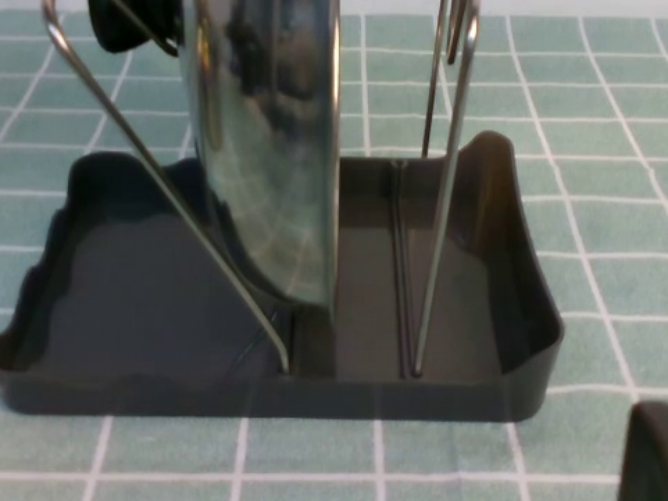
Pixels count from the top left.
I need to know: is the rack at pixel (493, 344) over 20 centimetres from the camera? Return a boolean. true
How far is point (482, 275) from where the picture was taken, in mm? 396 millimetres
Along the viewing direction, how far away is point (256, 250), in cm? 26.2 centimetres
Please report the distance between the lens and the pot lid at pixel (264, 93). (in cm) 22.0 centimetres
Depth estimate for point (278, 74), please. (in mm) 215 millimetres
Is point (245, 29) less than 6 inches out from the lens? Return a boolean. false
